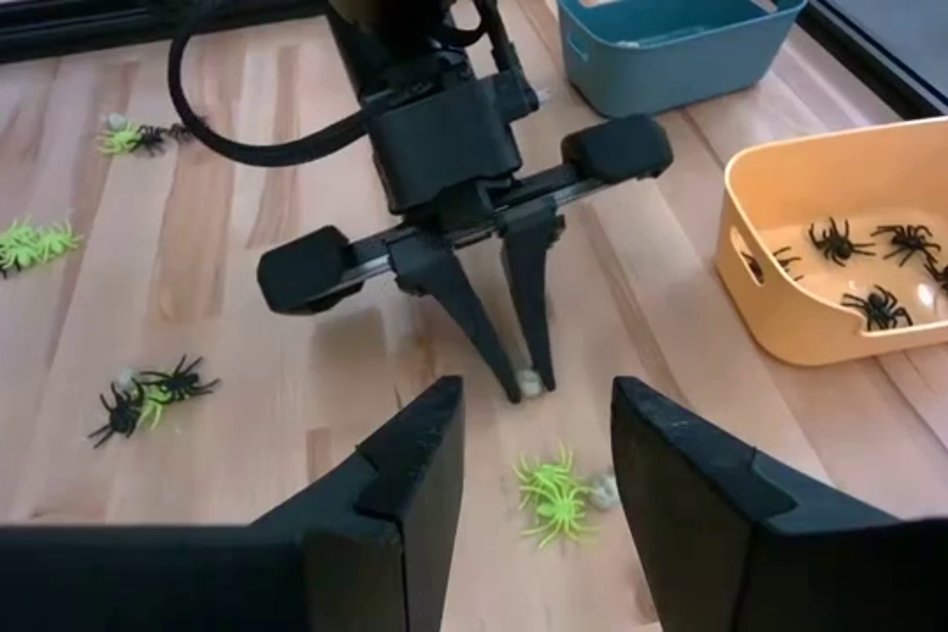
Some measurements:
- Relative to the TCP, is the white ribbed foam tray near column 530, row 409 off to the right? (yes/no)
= Can't see any white ribbed foam tray.
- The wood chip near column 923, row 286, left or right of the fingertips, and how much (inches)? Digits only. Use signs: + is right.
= Wood chip not visible.
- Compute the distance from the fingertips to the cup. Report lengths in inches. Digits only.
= No cup in view.
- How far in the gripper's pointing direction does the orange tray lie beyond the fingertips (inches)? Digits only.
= 8.4
